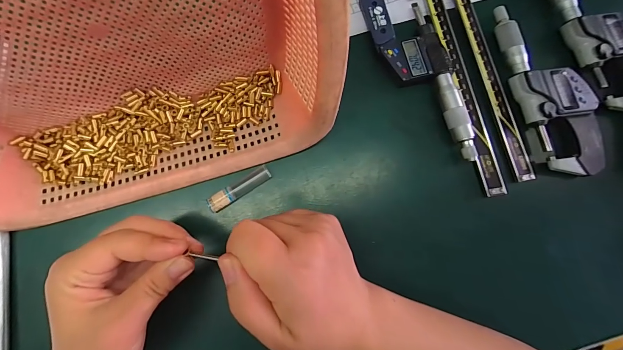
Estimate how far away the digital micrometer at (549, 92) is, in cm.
26.8
